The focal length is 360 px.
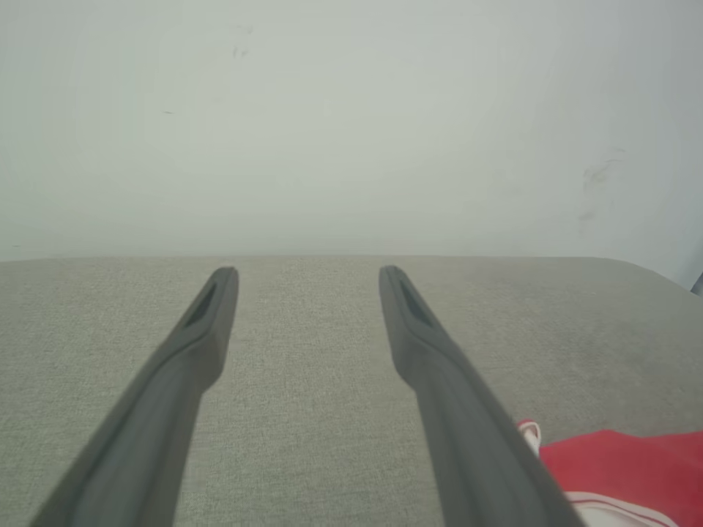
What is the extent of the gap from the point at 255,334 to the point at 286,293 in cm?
8.0

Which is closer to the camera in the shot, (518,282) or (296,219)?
(518,282)

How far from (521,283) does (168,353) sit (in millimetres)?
513

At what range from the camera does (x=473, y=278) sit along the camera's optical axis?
1.656 feet

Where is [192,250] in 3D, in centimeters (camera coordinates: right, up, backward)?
(-28.9, 2.4, -63.2)

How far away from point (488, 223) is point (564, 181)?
0.175m

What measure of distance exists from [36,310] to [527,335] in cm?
51.2

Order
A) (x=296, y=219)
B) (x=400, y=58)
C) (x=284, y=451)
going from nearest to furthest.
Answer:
(x=284, y=451)
(x=400, y=58)
(x=296, y=219)

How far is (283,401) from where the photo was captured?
0.284m

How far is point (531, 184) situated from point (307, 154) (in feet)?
1.511

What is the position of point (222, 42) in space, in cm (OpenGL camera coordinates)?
(-18.2, 31.5, -48.2)

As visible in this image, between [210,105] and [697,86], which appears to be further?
[697,86]

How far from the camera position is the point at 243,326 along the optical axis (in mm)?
352

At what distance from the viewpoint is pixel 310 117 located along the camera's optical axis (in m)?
0.567

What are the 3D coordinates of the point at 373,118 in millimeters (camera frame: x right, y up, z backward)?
(35, 243, -594)

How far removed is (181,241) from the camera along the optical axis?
618mm

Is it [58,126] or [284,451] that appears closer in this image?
[284,451]

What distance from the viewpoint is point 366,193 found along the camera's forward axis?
0.663 m

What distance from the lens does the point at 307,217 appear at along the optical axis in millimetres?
658

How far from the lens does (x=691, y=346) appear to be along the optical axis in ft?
1.443

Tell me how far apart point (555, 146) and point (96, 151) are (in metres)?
0.813

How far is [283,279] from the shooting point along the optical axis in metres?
0.442

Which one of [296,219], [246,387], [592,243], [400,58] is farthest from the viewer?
[592,243]
